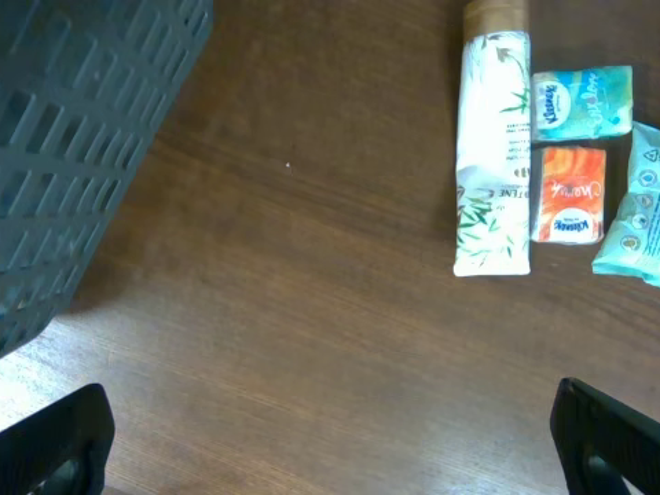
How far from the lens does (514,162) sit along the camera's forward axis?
1.091ft

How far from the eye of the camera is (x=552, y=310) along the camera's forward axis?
0.379 meters

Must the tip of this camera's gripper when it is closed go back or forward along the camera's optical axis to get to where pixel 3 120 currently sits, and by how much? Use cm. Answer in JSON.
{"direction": "forward", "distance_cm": 9.7}

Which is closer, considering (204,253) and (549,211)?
(549,211)

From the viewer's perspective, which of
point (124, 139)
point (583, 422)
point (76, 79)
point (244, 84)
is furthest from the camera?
point (244, 84)

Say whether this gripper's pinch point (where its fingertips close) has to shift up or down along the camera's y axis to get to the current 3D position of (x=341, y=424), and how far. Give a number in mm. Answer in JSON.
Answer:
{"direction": "down", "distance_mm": 121}

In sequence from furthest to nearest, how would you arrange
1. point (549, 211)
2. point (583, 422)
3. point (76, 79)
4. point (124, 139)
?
point (549, 211), point (124, 139), point (76, 79), point (583, 422)

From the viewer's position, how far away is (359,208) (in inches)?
14.93

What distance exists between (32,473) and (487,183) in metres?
0.330

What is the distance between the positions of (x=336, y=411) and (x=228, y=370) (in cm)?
10.0

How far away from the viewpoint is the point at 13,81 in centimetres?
18.5

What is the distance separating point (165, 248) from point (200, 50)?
0.549 ft

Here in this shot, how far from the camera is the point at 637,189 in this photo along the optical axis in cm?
34.0

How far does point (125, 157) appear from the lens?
0.338m

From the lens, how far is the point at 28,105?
0.202 m

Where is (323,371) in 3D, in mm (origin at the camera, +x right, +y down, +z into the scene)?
(-5, 108, 388)

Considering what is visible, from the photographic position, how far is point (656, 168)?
33.4cm

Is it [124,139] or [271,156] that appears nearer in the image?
[124,139]

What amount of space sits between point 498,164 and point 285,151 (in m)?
0.172

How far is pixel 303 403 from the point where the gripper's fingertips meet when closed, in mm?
313

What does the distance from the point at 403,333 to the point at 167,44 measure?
285 mm

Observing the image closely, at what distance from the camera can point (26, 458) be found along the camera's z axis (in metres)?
0.073

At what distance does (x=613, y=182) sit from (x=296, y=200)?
269 mm

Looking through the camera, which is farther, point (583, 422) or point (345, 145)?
point (345, 145)

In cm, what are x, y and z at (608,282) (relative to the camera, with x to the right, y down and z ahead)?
(23.9, 3.0, 37.6)

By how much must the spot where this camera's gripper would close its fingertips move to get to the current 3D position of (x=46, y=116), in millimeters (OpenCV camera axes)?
(-139, -98, 123)

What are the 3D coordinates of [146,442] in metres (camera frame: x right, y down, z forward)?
(-0.163, 0.173, 0.396)
